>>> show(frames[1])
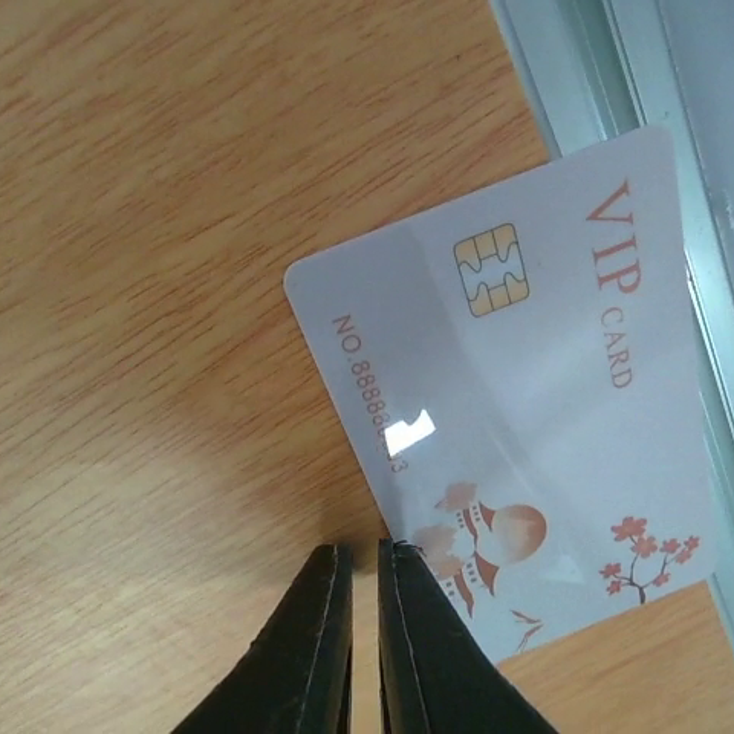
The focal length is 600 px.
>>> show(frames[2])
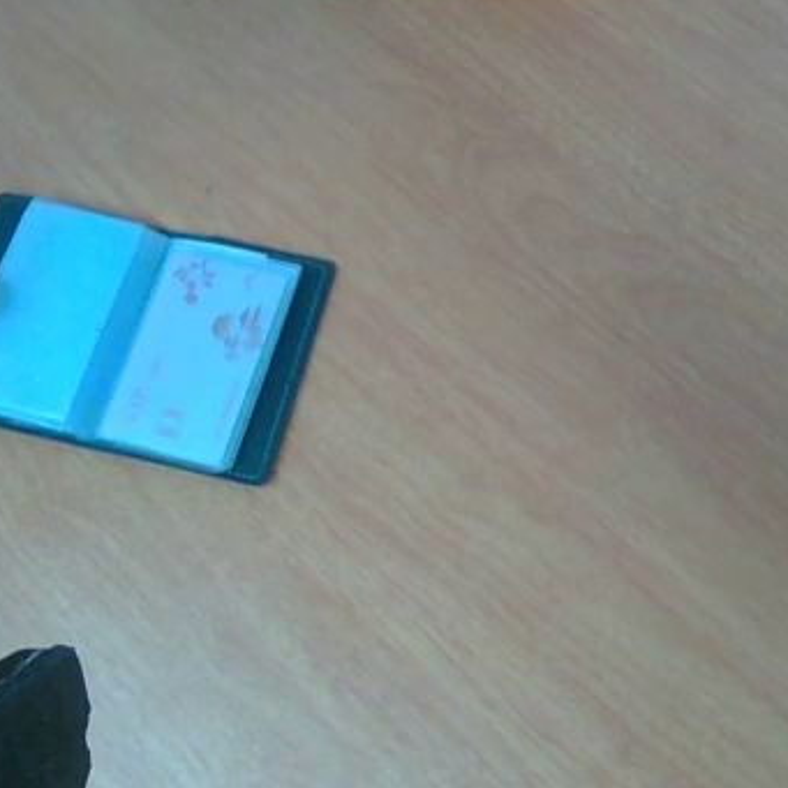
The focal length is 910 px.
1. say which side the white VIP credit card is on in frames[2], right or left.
left
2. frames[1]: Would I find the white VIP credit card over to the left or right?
right
